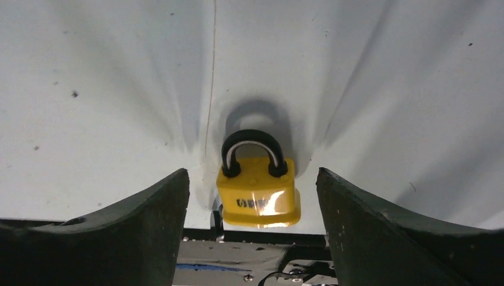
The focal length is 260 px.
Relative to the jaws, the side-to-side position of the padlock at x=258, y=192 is 0.3 centimetres to the right.
